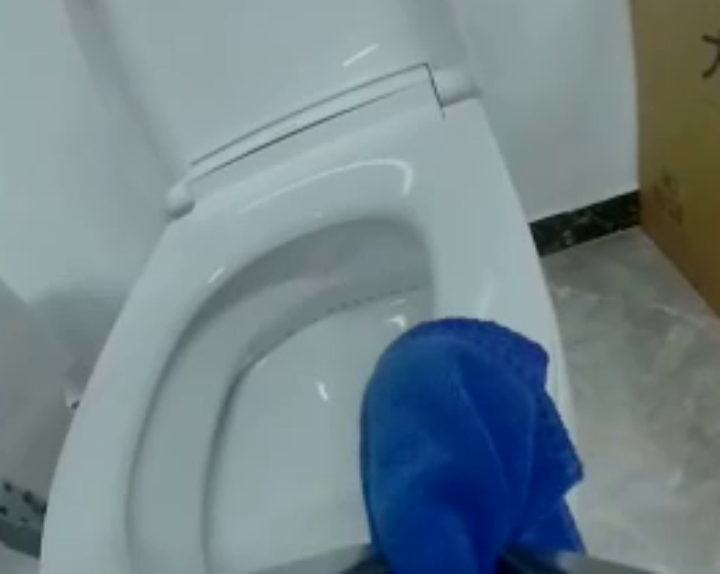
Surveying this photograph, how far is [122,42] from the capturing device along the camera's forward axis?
1.471ft

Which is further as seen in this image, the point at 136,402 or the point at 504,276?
the point at 136,402

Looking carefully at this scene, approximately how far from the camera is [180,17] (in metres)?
0.438

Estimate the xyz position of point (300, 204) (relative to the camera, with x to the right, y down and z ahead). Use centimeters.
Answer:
(-5.6, -7.7, 39.5)

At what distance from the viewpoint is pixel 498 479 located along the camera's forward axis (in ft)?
0.291

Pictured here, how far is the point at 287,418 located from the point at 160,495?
7.40 inches

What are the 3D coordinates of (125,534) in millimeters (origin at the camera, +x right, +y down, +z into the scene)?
(-144, 137, 210)

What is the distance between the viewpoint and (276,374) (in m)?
0.467

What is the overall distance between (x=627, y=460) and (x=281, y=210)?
55.0 cm

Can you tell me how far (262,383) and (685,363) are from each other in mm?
623

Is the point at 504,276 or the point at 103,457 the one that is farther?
the point at 103,457

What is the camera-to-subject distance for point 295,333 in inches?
19.19

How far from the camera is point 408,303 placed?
462 millimetres

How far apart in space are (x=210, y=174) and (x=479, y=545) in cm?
48.4

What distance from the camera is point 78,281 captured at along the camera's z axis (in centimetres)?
91.8

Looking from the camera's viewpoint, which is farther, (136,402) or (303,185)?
(303,185)

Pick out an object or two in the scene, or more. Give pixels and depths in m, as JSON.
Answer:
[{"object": "cloth", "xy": [452, 465], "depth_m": 0.091}, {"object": "seat", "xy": [149, 383], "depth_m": 0.306}]

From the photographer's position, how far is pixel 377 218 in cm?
34.7
